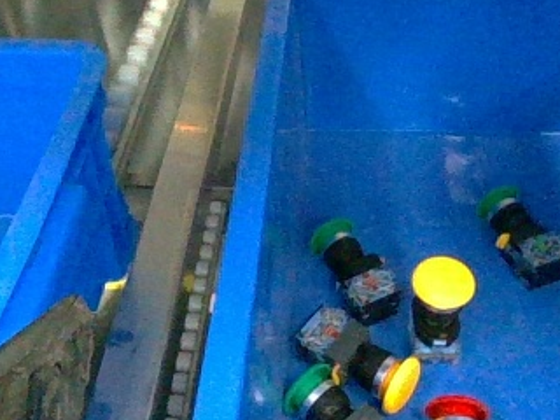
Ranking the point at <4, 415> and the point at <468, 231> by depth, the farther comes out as the point at <468, 231>.
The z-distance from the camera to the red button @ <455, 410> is 16.8 in.
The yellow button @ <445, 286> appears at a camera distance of 18.1 in.
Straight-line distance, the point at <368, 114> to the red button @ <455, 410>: 12.7 in.
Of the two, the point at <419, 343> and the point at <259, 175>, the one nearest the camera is the point at <259, 175>.
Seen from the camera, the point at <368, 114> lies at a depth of 26.3 in.
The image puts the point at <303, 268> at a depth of 21.4 in.
